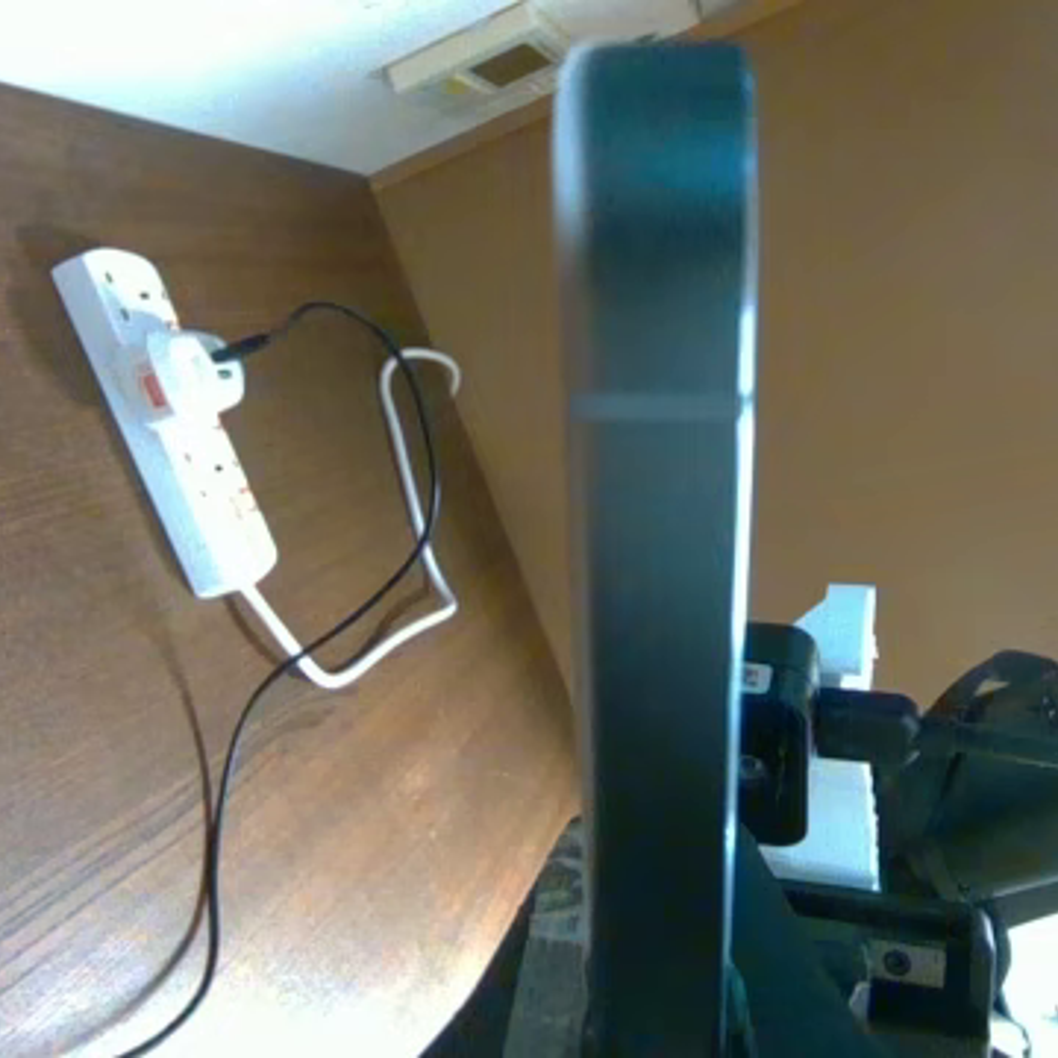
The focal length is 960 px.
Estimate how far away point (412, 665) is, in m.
0.767
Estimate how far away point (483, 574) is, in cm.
94.5
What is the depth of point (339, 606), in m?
0.692
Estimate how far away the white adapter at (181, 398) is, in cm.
54.9
